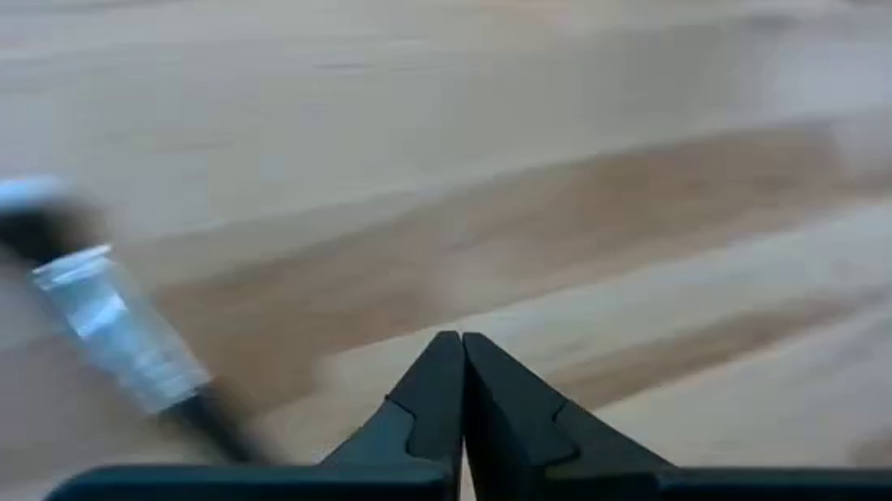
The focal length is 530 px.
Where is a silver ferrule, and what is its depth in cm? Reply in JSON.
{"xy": [135, 347], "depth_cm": 14.3}
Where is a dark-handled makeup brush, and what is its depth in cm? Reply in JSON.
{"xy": [20, 214], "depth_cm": 13.5}
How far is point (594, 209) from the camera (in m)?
0.187
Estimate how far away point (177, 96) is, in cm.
14.7
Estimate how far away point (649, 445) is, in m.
0.194
